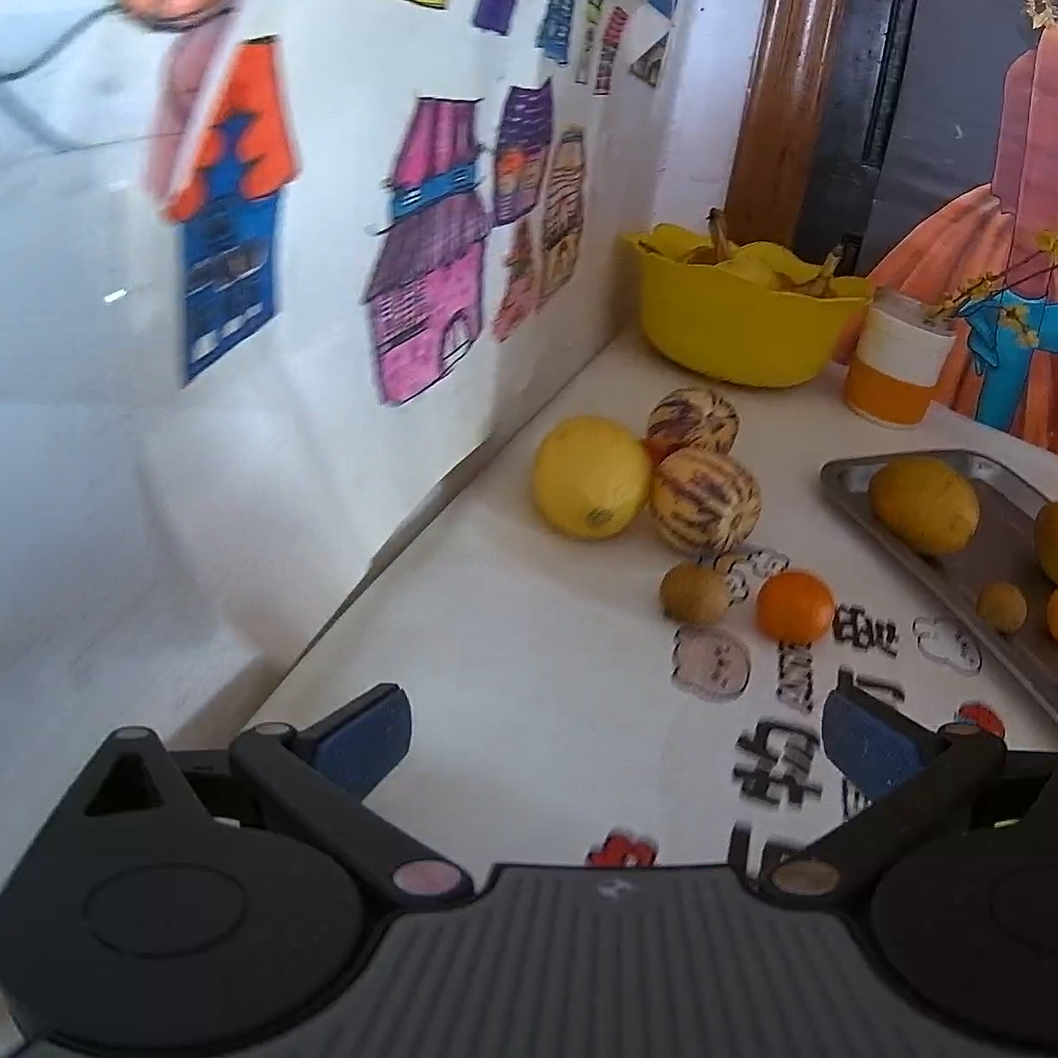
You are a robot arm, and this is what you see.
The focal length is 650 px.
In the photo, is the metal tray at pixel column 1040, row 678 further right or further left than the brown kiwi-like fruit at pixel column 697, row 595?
right
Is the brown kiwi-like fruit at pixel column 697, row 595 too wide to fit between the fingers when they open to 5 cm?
no
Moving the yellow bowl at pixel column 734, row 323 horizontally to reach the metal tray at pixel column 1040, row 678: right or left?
right
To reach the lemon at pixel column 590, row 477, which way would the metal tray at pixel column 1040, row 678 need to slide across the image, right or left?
left
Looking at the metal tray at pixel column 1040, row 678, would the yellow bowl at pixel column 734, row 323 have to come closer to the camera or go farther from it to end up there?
closer
